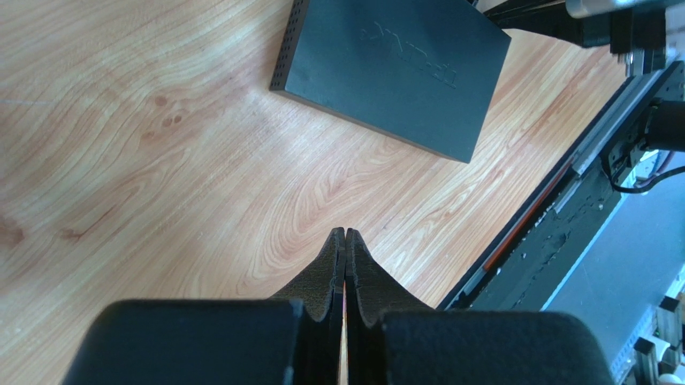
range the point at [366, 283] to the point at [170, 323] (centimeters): 6.1
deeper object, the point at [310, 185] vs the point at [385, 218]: point at [385, 218]
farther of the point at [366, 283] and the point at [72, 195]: point at [72, 195]
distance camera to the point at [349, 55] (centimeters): 19.5
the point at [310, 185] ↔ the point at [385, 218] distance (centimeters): 7.2
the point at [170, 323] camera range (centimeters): 3.2
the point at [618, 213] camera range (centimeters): 48.7
